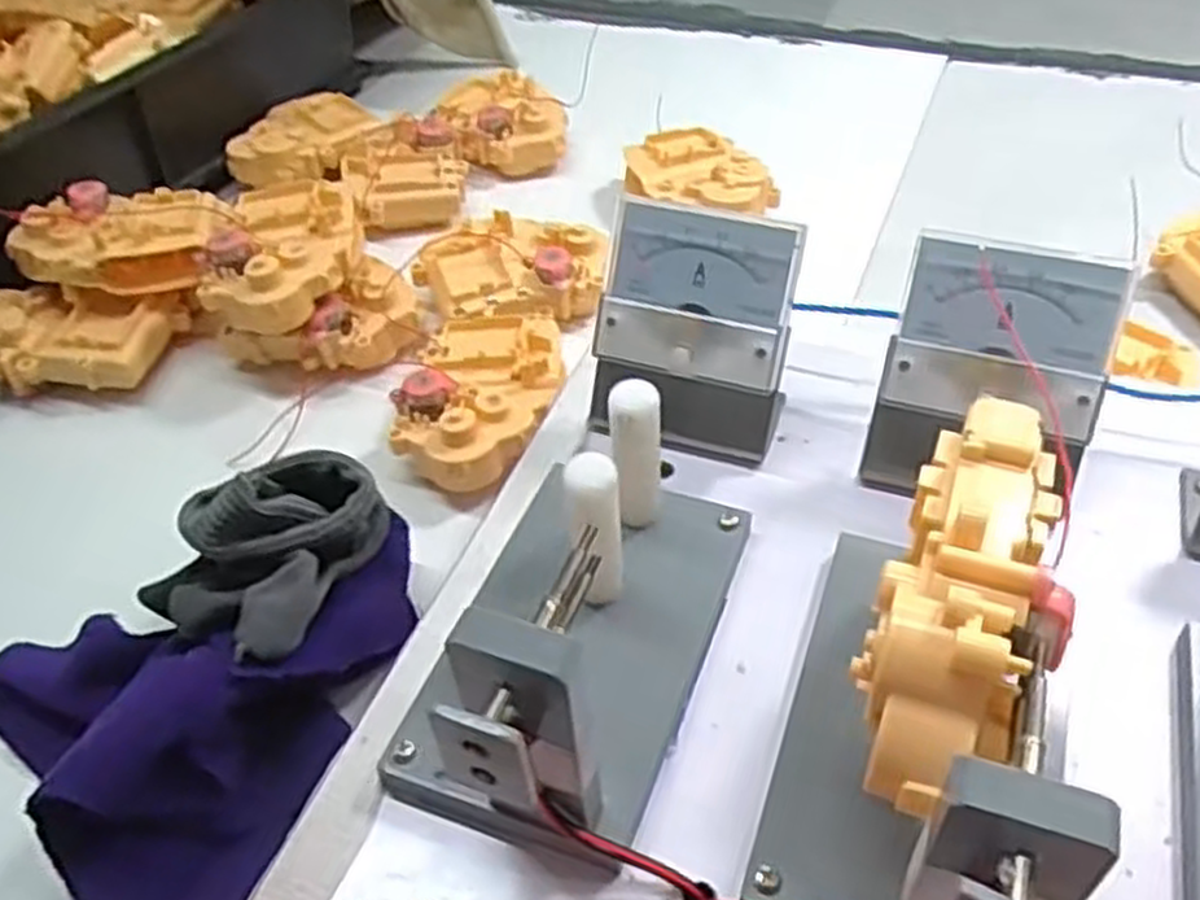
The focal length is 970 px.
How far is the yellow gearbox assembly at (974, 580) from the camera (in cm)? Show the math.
Edges: (1038, 411), (891, 804)
Physical span ≈ 9.4 cm
Apparent span = √((1038 − 891)² + (804 − 411)²) = 420 px
Distance = focal length × physical span / apparent span = 970 × 9.4 / 420 = 21.7 cm
